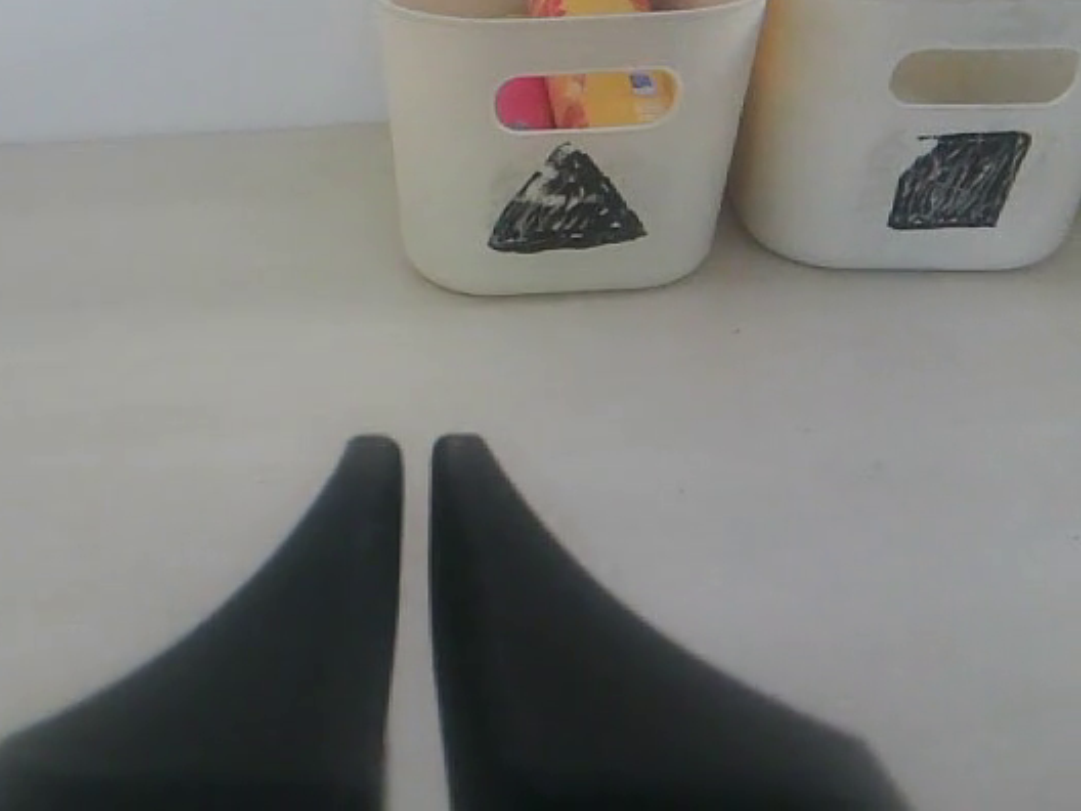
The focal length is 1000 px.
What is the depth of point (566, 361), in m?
0.463
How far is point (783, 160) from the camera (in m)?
0.496
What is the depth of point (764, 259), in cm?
53.3
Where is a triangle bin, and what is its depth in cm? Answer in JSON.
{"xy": [451, 218], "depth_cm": 47.9}
